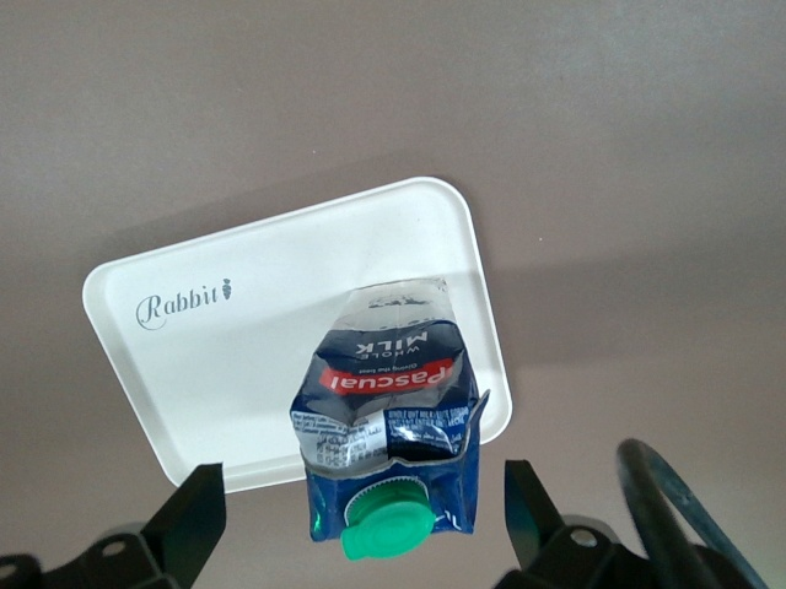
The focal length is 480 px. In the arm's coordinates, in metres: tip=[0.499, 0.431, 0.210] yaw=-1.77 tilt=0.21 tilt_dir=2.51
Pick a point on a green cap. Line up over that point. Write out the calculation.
Green cap: at (383, 525)
Spot straight below the gripper: (364, 469)
Error right in the image ≈ 0.007 m
Error up in the image ≈ -0.018 m
Image right, in the arm's axes = (cos(yaw), sin(yaw)) = (cos(-1.77), sin(-1.77)) = (-0.198, -0.980)
Image up, in the arm's axes = (-sin(yaw), cos(yaw)) = (0.980, -0.198)
Move = error right × image right + error up × image up = 0.007 × (-0.198, -0.980) + (-0.018) × (0.980, -0.198) = (-0.019, -0.003) m
Target = tip + move = (0.499, 0.431) + (-0.019, -0.003) = (0.480, 0.428) m
Distance to move = √((-0.019)² + (-0.003)²) = 0.019 m
Lined up to begin with (within 0.02 m)? 0.019 < 0.02, so yes
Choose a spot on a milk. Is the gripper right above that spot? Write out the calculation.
Milk: at (386, 412)
Spot straight below the gripper: (364, 469)
Error right in the image ≈ 0.008 m
Error up in the image ≈ 0.021 m
Image right, in the arm's axes = (cos(yaw), sin(yaw)) = (cos(-1.77), sin(-1.77)) = (-0.198, -0.980)
Image up, in the arm's axes = (-sin(yaw), cos(yaw)) = (0.980, -0.198)
Move = error right × image right + error up × image up = 0.008 × (-0.198, -0.980) + 0.021 × (0.980, -0.198) = (0.019, -0.012) m
Target = tip + move = (0.499, 0.431) + (0.019, -0.012) = (0.518, 0.419) m
Distance to move = √(0.019² + (-0.012)²) = 0.022 m
Lined up (within 0.02 m)? 0.022 ≥ 0.02, so no
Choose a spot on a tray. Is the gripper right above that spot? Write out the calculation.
Tray: at (246, 355)
Spot straight below the gripper: (364, 469)
Error right in the image ≈ -0.125 m
Error up in the image ≈ -0.052 m (measured in the arm's xy plane; from this camera angle, the point appears above the landing spot)
Image right, in the arm's axes = (cos(yaw), sin(yaw)) = (cos(-1.77), sin(-1.77)) = (-0.198, -0.980)
Image up, in the arm's axes = (-sin(yaw), cos(yaw)) = (0.980, -0.198)
Move = error right × image right + error up × image up = -0.125 × (-0.198, -0.980) + (-0.052) × (0.980, -0.198) = (-0.026, 0.133) m
Target = tip + move = (0.499, 0.431) + (-0.026, 0.133) = (0.473, 0.564) m
Distance to move = √((-0.026)² + 0.133²) = 0.136 m
Lined up (within 0.02 m)? 0.136 ≥ 0.02, so no
